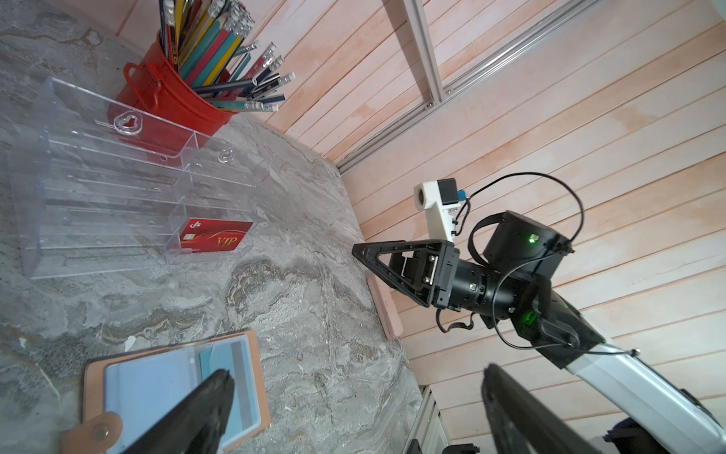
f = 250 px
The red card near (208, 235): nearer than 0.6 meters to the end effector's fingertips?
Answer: Yes
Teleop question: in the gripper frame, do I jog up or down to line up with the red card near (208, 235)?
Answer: Down
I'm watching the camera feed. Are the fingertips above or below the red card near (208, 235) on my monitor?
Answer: Below
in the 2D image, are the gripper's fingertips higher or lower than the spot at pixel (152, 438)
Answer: Higher
